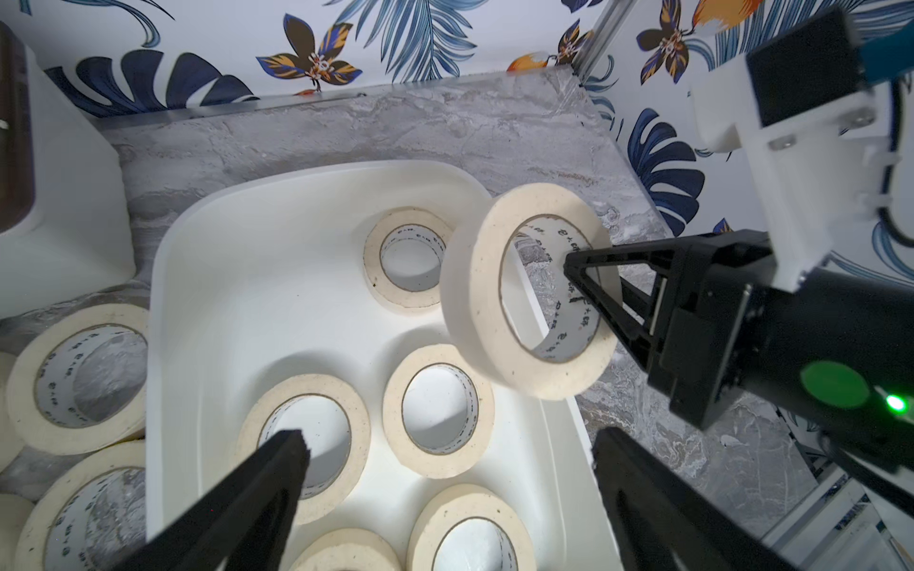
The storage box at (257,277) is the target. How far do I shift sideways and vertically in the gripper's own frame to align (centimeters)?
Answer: Move 21.8 centimeters left and 8.5 centimeters down.
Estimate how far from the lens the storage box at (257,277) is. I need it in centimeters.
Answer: It's 36.2 centimeters away.
